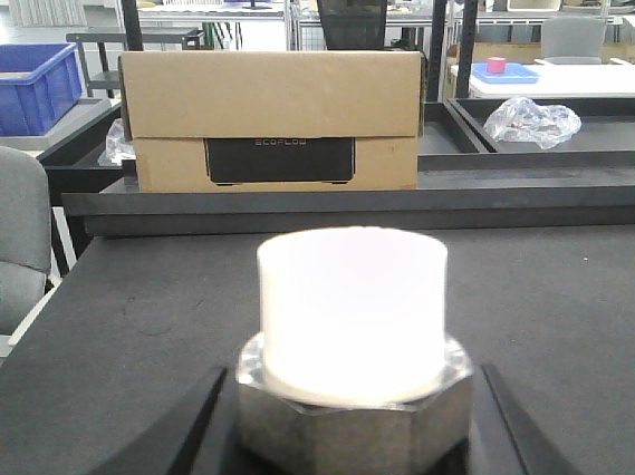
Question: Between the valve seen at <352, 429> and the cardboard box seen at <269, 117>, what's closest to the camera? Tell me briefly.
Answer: The valve, I think.

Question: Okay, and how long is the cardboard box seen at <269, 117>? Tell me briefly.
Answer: Probably 472 millimetres.

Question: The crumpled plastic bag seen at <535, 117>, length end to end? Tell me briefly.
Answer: Looks like 222 millimetres.

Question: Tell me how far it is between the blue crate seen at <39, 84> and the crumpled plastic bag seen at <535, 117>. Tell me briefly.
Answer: Around 1260 millimetres.

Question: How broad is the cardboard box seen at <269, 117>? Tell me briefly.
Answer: Approximately 218 millimetres.

